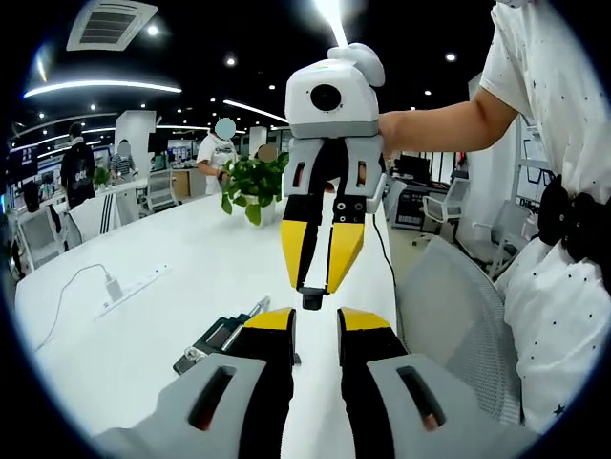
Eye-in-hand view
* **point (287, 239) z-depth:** 13 centimeters
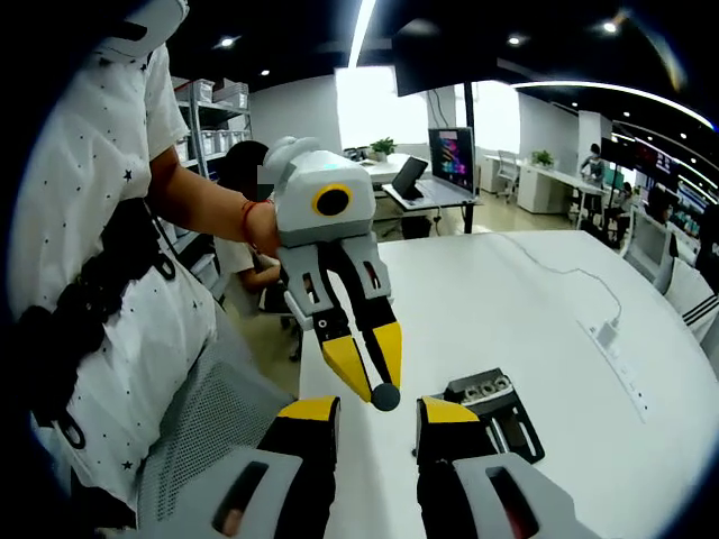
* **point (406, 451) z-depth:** 25 centimeters
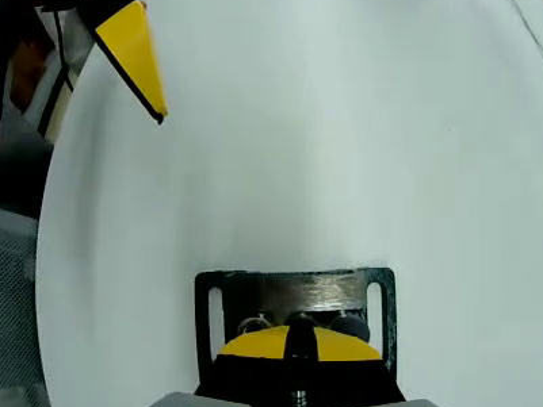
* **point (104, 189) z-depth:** 22 centimeters
